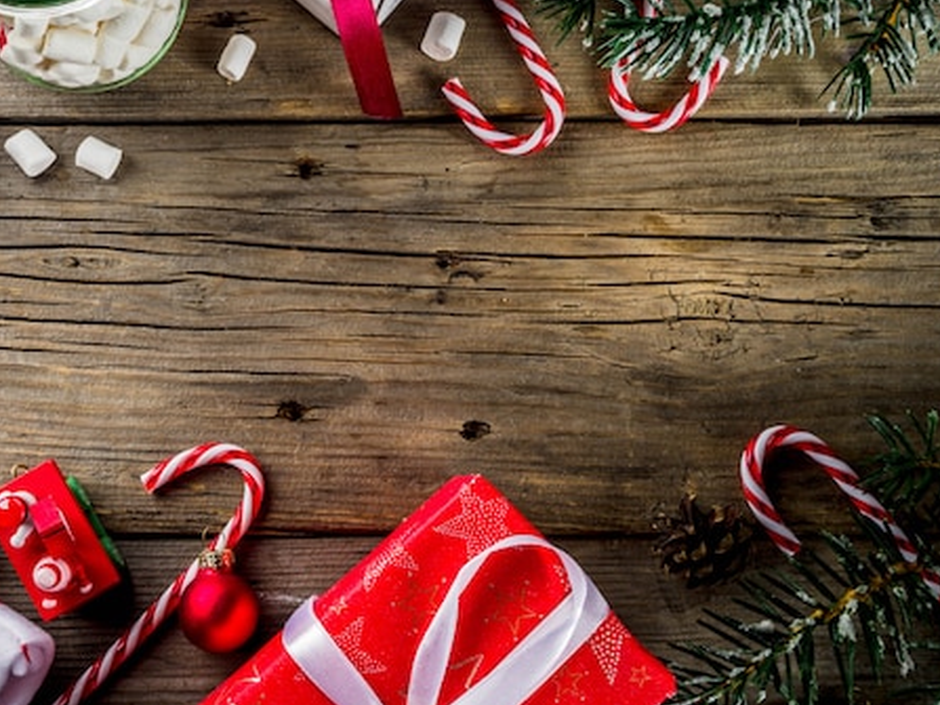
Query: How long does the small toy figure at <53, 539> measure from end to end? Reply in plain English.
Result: That's around 6.0 centimeters.
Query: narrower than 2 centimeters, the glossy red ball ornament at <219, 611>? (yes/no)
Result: No.
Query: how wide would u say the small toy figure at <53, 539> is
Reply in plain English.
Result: Maybe 4.0 centimeters.
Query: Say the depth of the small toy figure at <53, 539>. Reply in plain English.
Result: The small toy figure at <53, 539> sits about 72.9 centimeters away.
